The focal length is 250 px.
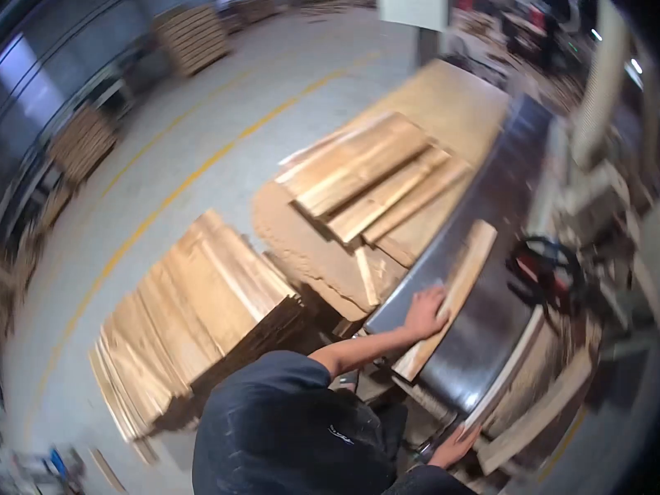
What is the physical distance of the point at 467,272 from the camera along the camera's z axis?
653 mm

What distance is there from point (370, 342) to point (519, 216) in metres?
0.684

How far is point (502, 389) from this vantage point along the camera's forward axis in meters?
0.501

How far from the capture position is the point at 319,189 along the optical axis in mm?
730

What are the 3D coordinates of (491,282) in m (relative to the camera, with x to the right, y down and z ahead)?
(0.489, 0.104, 0.646)

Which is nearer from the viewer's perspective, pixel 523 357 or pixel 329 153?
pixel 523 357

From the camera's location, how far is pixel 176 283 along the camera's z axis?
2.842ft

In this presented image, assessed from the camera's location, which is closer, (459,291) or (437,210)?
(459,291)

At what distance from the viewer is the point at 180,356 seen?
28.51 inches

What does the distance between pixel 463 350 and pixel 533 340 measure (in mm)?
248

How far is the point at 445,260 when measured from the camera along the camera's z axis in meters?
0.697

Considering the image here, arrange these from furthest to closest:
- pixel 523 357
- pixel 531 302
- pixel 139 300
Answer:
pixel 139 300
pixel 531 302
pixel 523 357

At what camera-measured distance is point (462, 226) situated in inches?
29.44

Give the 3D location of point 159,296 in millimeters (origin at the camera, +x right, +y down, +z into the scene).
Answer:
(-688, 203, 849)

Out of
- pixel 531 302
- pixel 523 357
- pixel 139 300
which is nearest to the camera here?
pixel 523 357

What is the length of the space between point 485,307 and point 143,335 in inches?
47.05

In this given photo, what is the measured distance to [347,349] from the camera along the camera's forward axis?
0.463m

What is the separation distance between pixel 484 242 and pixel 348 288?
454 mm

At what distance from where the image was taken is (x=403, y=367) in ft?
1.910

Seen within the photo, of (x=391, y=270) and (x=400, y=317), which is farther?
(x=391, y=270)

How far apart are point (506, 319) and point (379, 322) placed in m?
0.403

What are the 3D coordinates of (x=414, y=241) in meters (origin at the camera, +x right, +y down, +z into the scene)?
(0.262, -0.018, 0.759)

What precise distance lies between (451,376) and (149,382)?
3.235 feet
